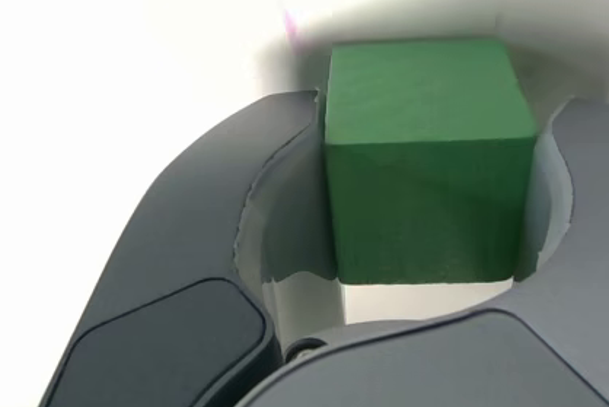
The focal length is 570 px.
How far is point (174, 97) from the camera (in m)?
0.155
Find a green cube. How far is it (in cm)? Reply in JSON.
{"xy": [430, 127], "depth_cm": 10.3}
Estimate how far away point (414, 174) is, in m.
0.104
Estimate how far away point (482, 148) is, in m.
0.100
